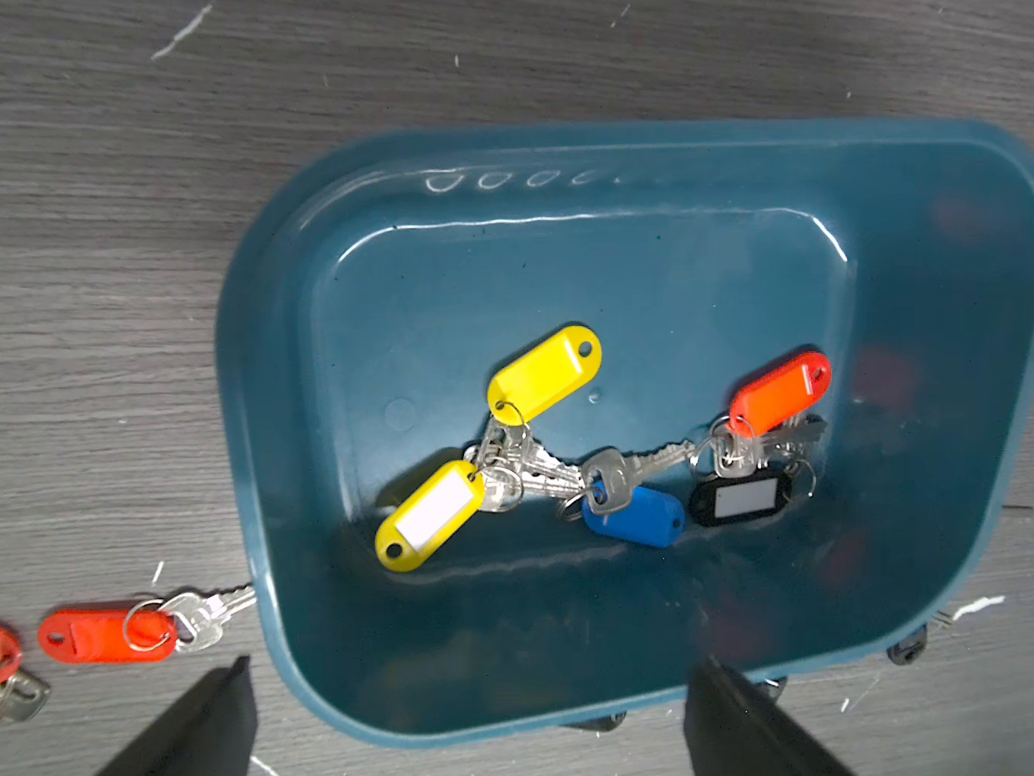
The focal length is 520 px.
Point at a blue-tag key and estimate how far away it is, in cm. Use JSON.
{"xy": [649, 524], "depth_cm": 21.9}
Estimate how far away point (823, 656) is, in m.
0.175
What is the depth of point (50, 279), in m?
0.165
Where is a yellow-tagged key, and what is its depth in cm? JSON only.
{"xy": [557, 367], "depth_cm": 19.5}
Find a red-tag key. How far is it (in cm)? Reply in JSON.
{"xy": [793, 386], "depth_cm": 21.6}
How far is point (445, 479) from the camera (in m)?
0.194
